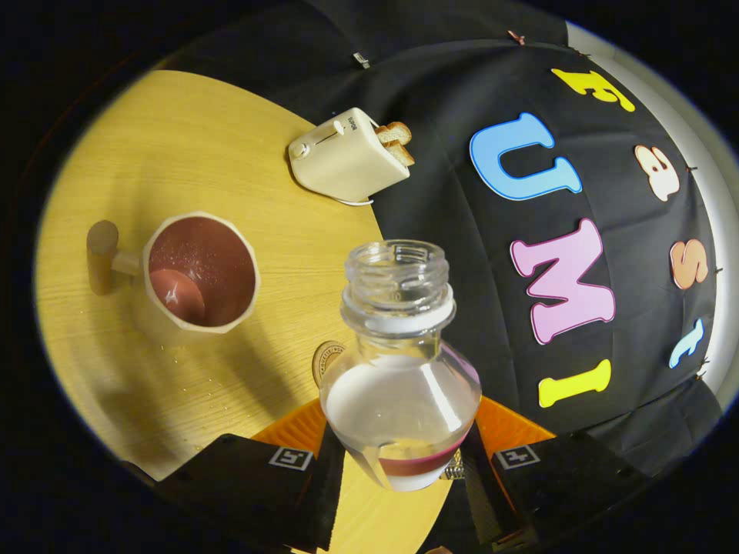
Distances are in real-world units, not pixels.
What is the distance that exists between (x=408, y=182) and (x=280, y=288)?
1.827ft

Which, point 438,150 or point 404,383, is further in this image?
point 438,150

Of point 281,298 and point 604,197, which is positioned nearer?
point 281,298

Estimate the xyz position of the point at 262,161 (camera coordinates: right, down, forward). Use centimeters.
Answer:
(-20.4, -24.4, 39.1)

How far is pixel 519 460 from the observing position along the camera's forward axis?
0.052 metres

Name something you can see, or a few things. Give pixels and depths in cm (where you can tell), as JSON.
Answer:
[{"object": "coaster", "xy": [326, 357]}, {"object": "open bottle", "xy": [400, 370], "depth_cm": 8.2}, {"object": "filled cup", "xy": [201, 272]}]

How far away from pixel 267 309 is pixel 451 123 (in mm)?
771

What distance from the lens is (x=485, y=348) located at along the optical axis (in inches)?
26.69

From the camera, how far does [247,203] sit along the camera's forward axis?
1.062 feet

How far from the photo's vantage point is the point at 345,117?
35.8 cm

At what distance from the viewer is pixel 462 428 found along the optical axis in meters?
0.077

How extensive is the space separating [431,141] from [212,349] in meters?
0.783

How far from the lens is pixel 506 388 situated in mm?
666

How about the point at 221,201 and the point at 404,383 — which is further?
the point at 221,201

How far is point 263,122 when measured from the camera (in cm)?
43.9

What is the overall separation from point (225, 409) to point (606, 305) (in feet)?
3.020

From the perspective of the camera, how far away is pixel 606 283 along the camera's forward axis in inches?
20.04

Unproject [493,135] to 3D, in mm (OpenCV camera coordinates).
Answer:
(349, -502, 579)
